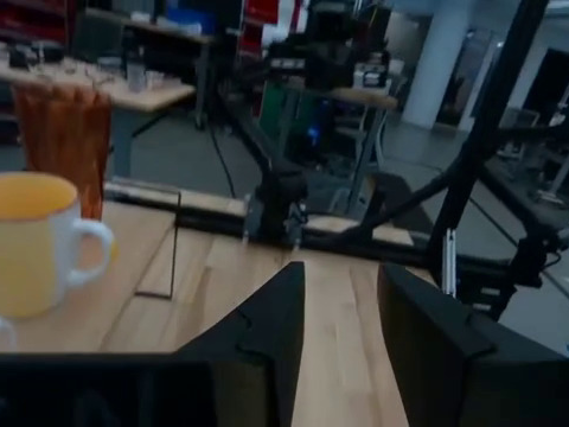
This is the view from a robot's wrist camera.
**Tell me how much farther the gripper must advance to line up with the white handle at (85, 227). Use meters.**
Looks like 0.201 meters.

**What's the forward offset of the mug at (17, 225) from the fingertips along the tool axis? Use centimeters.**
Something like 16.2 centimeters.

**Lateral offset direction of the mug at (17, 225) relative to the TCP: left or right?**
Left!

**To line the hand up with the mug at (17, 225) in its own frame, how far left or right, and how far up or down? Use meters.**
The in-plane displacement from the gripper axis to the mug at (17, 225) amounts to 0.228 meters left and 0.046 meters down.

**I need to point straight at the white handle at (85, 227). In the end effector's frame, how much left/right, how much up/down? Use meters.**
The gripper should go 0.202 meters left and 0.062 meters down.

